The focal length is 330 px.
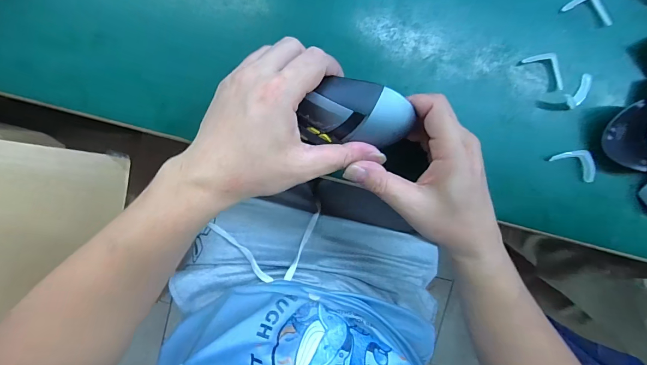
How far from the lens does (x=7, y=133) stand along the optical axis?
346mm

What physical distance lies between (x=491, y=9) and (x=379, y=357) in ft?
1.147

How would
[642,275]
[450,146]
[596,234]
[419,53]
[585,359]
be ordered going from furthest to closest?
[585,359] → [642,275] → [596,234] → [419,53] → [450,146]

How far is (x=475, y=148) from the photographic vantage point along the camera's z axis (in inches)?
9.93

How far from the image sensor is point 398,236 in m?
0.462

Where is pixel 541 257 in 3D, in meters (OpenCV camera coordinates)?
(0.410, 0.140, 0.615)

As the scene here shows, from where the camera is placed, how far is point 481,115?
323 mm

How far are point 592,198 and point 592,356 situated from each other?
31.01 inches

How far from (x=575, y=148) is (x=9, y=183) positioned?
1.710 ft

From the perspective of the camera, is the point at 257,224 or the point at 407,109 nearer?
the point at 407,109

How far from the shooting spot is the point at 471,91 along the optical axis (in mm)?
320

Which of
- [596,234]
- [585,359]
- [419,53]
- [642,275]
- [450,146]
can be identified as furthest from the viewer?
[585,359]

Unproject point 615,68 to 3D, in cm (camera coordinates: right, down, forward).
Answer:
(28.7, -11.2, 32.1)

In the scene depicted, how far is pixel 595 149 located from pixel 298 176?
11.67 inches

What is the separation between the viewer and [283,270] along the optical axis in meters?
0.421

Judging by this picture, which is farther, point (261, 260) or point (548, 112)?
point (261, 260)

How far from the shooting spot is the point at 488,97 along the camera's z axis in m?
0.320

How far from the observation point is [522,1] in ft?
1.023

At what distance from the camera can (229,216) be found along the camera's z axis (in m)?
0.468

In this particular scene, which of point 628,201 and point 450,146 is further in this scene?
point 628,201

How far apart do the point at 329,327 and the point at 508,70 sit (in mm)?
310

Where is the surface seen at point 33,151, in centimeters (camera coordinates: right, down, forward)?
(-25.5, -2.7, 28.7)

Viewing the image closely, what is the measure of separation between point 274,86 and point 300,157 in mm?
53
